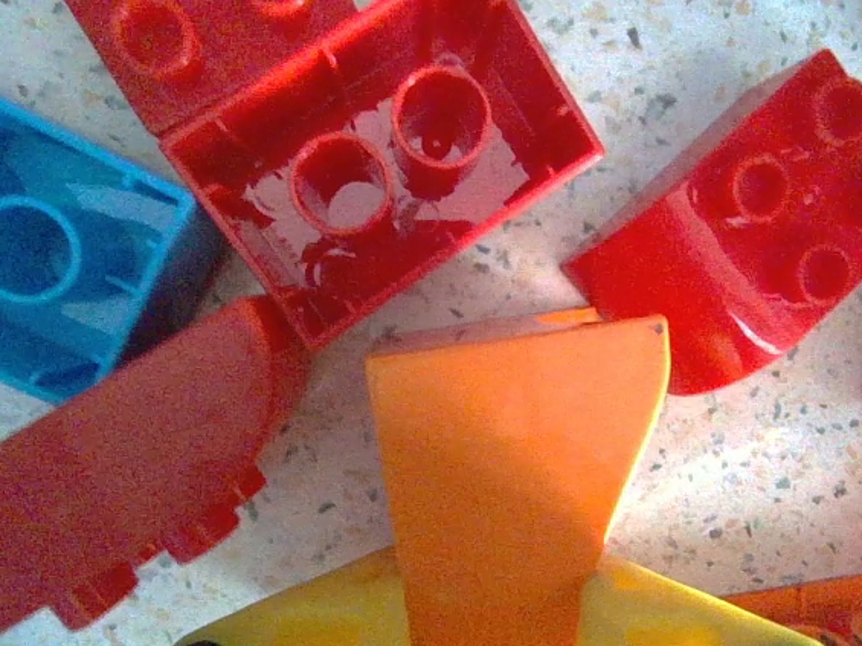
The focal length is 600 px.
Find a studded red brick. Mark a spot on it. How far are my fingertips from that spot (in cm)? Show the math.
Where the fingertips would meet: at (496, 584), depth ~ 9.3 cm
Studded red brick: at (755, 229), depth ~ 8.8 cm
Forward = object depth - fingertip depth = 8.8 - 9.3 = -0.5 cm
Right of the fingertips ~ 3.9 cm
Down from the fingertips ~ -5.4 cm
Total distance = sqrt(forward**2 + right**2 + down**2) = sqrt((-0.5)**2 + 3.9**2 + (-5.4)**2) = 6.7 cm
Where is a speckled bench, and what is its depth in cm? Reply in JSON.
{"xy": [733, 474], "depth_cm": 11.3}
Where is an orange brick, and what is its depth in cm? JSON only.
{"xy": [511, 489], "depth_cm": 7.6}
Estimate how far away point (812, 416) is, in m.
0.114
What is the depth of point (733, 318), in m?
0.091
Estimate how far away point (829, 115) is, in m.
0.087
